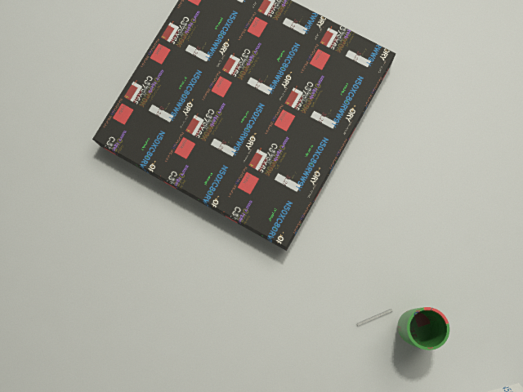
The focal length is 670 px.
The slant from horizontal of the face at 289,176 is 0 degrees.
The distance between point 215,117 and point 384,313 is 0.223m.
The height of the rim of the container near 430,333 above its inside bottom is 0.053m.
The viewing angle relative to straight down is 10 degrees.
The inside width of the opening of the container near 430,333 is 0.029m.
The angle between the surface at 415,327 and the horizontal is 0 degrees.
